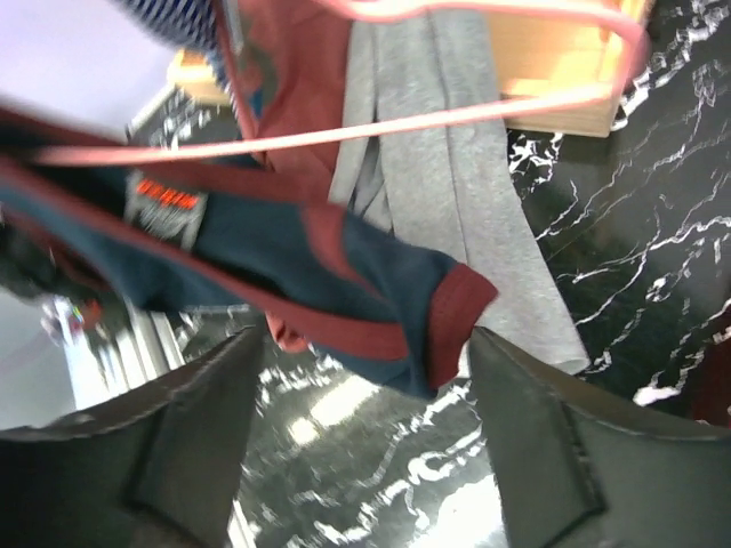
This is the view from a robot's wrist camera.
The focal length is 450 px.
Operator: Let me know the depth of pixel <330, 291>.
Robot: 0.230m.
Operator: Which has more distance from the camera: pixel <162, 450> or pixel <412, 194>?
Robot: Pixel <412, 194>.
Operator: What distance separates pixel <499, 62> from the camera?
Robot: 0.453m.
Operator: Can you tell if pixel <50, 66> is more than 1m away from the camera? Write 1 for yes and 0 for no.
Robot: 0
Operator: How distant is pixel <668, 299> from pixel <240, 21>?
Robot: 0.382m.
